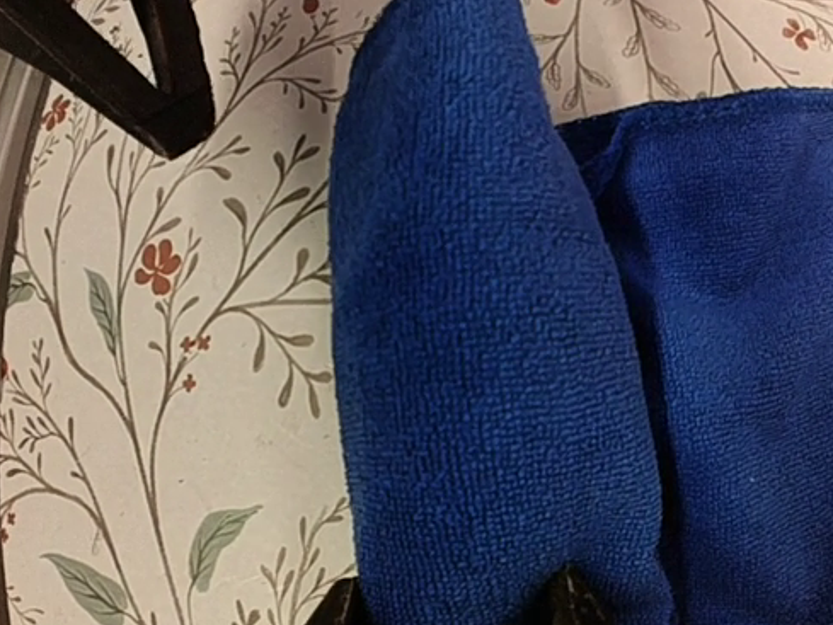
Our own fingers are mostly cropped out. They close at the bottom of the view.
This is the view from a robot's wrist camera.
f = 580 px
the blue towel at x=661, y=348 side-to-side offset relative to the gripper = right 0.043 metres
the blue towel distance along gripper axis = 0.036 metres
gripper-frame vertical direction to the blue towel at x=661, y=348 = up
